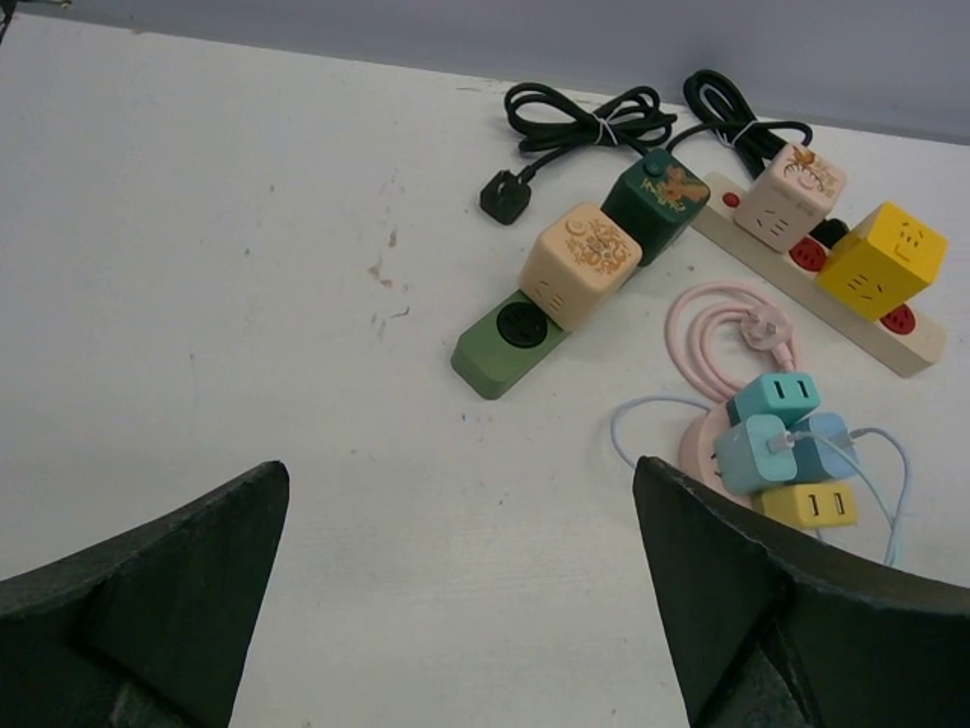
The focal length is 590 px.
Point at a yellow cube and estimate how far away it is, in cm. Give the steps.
Pixel: (887, 258)
Edges: (845, 236), (921, 289)
Size in pixels = sqrt((921 - 845)**2 + (289 - 236)**2) = 93 px
Real size ~ 7.0 cm
Distance from the camera = focal length * real size / size in pixels = 590 * 7.0 / 93 = 44.4 cm
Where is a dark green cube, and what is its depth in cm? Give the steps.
Pixel: (658, 196)
Edges: (622, 174), (680, 232)
Size in pixels = sqrt((680 - 622)**2 + (232 - 174)**2) = 82 px
Real size ~ 5.8 cm
Distance from the camera = focal length * real size / size in pixels = 590 * 5.8 / 82 = 41.7 cm
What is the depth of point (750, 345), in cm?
48.6
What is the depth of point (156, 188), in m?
0.44
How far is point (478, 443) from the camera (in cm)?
40.2
